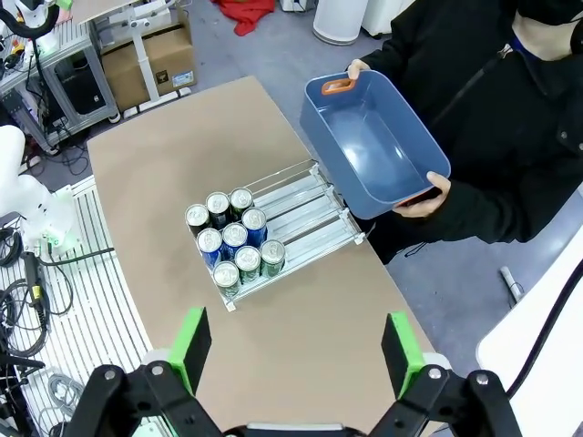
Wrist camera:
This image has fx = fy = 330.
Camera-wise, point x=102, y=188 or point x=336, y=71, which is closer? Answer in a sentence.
That would be point x=102, y=188.
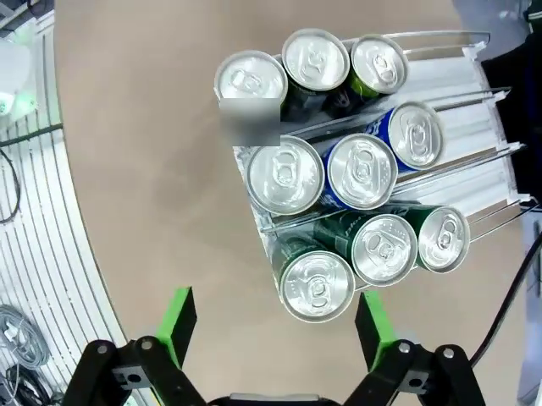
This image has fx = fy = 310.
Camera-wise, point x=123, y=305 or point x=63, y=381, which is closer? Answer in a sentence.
That would be point x=123, y=305.
